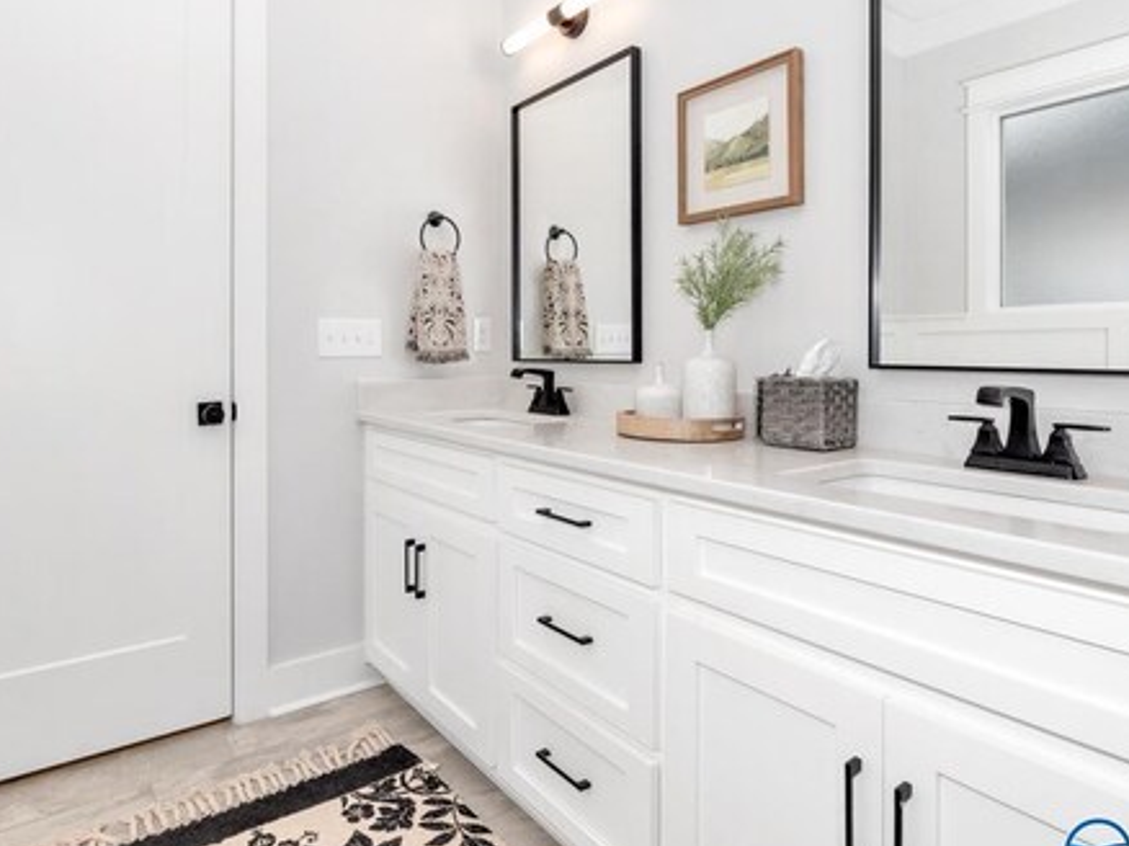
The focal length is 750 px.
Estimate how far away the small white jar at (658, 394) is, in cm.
171.9
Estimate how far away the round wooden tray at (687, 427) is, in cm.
159.8
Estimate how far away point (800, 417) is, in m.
1.469
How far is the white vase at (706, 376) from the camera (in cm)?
162.6
